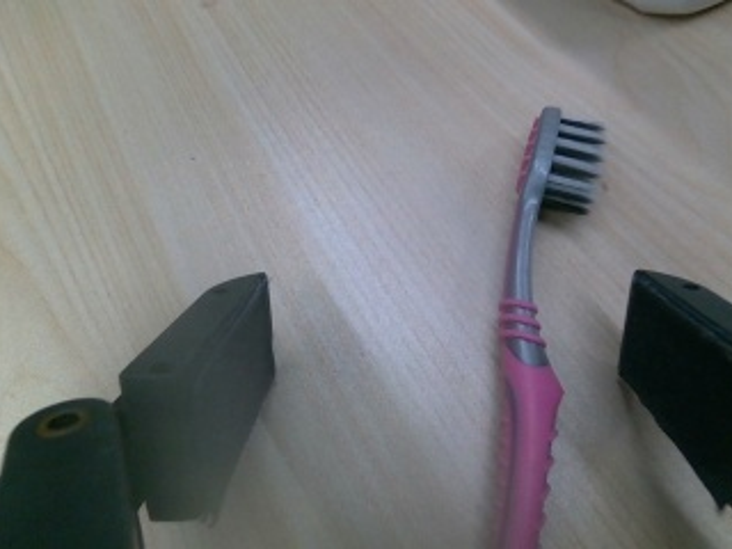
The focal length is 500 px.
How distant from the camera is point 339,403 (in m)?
0.10

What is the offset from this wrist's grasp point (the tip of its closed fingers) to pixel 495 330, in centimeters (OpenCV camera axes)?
(1.1, 0.6, -0.4)

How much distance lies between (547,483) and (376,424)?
0.114 feet

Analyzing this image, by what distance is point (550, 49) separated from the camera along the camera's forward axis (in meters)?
0.15

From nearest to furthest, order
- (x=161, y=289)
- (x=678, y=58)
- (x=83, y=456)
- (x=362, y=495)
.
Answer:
(x=83, y=456) < (x=362, y=495) < (x=161, y=289) < (x=678, y=58)

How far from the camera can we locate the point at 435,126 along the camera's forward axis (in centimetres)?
13.5

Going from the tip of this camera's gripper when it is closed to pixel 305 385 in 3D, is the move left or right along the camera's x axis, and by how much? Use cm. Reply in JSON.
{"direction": "left", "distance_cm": 3.0}

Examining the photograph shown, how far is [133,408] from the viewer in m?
0.06

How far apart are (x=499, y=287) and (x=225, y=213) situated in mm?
69

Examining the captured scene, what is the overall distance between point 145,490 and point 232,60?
129 millimetres

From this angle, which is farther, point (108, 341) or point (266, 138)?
point (266, 138)

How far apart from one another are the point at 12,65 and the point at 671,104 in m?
0.20

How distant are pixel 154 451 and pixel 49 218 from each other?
9.2cm

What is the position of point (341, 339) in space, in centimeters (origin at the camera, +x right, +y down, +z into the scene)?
(-0.5, 1.4, 10.9)

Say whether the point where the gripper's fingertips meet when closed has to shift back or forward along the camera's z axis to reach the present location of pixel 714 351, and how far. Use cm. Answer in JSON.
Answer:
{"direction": "back", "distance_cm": 4.7}

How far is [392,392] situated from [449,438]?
15mm

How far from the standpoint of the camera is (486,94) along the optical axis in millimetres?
139

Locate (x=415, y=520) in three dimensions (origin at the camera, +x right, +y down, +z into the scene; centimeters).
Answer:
(0.9, 4.6, 9.2)

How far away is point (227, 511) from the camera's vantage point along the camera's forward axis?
0.10 meters

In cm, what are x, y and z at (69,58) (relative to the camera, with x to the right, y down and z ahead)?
(-9.1, -6.7, 15.9)

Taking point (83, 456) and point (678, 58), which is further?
point (678, 58)

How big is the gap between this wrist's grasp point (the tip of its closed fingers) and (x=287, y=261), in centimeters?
3.8

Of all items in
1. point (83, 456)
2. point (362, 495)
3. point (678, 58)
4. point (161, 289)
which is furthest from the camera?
point (678, 58)

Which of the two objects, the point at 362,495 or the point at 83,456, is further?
the point at 362,495

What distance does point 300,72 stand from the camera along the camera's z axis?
0.15 m

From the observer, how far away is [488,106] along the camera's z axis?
0.14 m

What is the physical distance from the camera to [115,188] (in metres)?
0.13
